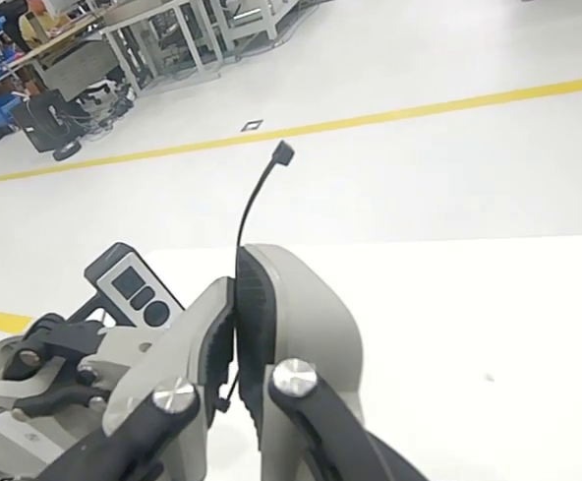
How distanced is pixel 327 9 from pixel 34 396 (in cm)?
451.7

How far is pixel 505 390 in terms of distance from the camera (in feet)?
1.249

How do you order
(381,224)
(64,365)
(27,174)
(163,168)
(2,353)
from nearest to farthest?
(64,365) < (2,353) < (381,224) < (163,168) < (27,174)

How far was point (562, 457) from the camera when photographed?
0.332 meters

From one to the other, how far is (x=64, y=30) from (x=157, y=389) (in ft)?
14.723

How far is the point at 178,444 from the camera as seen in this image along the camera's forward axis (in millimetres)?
78

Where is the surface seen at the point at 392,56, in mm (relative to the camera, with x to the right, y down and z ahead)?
(587, -1103, 2878)

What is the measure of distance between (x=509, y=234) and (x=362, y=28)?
2517 mm

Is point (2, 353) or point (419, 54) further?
point (419, 54)

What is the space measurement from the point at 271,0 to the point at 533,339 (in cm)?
401.0

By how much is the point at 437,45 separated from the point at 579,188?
1.562 meters

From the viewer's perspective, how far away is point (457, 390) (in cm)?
38.9

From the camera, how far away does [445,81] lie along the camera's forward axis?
241.5 centimetres

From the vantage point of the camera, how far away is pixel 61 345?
16.8 centimetres

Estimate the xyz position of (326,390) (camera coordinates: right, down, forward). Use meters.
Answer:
(0.006, 0.030, 0.086)

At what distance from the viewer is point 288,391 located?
85mm

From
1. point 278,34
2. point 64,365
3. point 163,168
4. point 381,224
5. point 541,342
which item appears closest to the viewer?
point 64,365

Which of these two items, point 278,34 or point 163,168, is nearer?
point 163,168

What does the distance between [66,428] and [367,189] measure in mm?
1801

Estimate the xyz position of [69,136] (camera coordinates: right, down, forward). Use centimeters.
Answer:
(-188.4, -86.6, 353.4)

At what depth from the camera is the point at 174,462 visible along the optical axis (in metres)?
0.078

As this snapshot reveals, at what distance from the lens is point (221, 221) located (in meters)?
2.016

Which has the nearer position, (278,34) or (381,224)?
(381,224)
